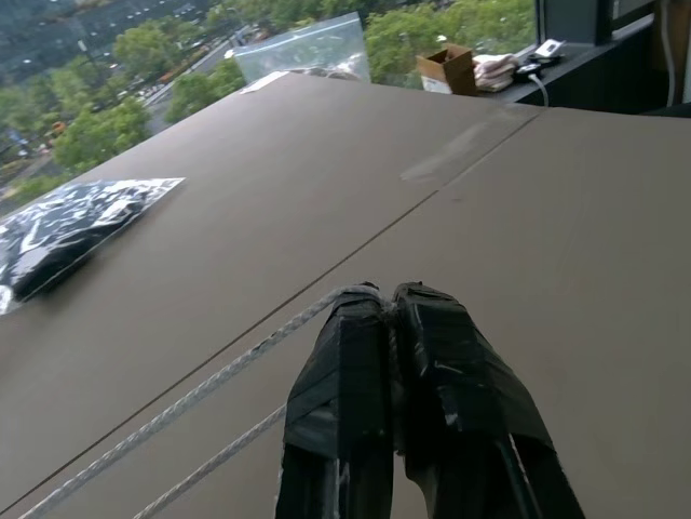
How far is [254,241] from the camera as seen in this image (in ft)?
0.960

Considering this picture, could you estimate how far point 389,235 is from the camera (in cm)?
24.2

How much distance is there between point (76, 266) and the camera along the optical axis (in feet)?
1.190

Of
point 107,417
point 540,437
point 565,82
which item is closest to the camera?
point 540,437

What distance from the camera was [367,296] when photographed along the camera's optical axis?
90 millimetres

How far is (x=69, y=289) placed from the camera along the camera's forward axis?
1.105 ft

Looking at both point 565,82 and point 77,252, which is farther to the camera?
point 565,82

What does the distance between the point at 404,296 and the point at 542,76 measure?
103.9 cm

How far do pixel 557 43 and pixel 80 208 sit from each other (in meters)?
1.085

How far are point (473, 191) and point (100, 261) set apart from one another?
0.986ft

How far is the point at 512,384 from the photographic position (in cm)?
6.5

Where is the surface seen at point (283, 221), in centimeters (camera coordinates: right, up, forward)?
(-3.9, 2.9, 30.1)

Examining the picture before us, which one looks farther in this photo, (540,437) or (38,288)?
(38,288)

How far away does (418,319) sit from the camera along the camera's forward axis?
0.240 ft

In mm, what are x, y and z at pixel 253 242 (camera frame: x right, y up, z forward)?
(-59, 13, 292)

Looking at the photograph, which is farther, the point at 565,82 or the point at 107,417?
the point at 565,82

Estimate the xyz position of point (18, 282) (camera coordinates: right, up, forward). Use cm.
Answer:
(-24.3, -1.5, 32.2)

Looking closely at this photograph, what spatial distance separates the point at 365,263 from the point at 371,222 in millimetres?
37

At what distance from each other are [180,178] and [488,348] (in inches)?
17.04

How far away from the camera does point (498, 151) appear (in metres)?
0.269

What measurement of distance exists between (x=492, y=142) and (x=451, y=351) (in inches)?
9.69

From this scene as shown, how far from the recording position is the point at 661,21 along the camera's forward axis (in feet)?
3.177

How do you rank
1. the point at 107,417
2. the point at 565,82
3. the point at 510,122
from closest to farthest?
1. the point at 107,417
2. the point at 510,122
3. the point at 565,82
